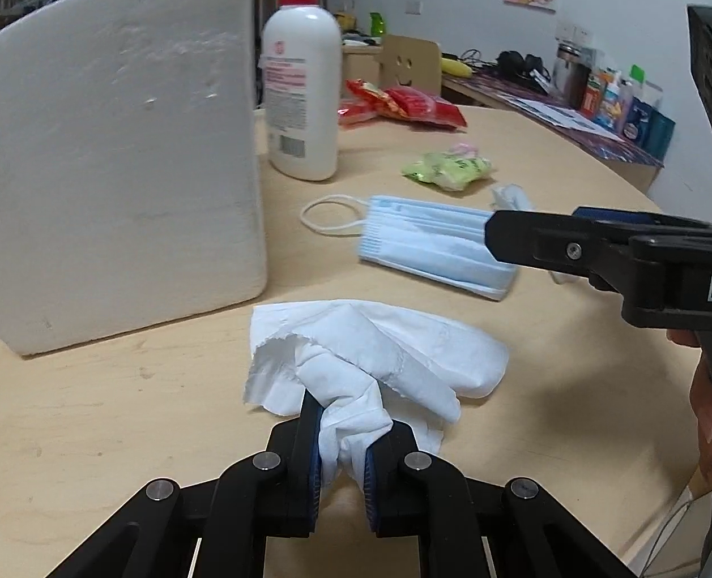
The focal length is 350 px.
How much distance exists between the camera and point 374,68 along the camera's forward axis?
1.413m

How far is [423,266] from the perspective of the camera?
19.2 cm

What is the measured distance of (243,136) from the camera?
4.60 inches

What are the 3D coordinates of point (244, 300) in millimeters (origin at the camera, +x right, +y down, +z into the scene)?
(-58, 6, 175)

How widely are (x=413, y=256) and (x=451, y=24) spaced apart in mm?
1864

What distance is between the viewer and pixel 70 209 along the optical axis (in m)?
0.101

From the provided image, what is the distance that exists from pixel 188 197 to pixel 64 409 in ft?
0.397

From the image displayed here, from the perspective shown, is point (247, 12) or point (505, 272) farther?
point (505, 272)

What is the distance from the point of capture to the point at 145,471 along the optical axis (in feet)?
0.353

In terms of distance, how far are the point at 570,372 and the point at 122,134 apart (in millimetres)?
231

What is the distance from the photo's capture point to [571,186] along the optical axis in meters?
0.348

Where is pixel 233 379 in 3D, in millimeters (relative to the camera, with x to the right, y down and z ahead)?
(-54, 40, 144)

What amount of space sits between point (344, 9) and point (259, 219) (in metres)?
3.245

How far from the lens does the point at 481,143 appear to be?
399 millimetres

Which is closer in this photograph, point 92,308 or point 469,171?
point 92,308

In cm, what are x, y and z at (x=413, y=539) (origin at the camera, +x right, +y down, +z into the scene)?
(2.2, 9.0, 10.1)

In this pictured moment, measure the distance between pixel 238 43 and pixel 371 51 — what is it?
1.642m

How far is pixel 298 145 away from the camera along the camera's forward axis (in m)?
0.256

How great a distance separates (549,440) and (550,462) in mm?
11

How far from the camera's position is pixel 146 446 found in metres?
0.115

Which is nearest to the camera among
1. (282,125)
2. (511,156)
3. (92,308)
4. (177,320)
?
(92,308)

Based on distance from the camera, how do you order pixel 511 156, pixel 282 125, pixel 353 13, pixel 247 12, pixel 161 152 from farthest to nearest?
pixel 353 13, pixel 511 156, pixel 282 125, pixel 161 152, pixel 247 12

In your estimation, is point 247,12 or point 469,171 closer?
point 247,12
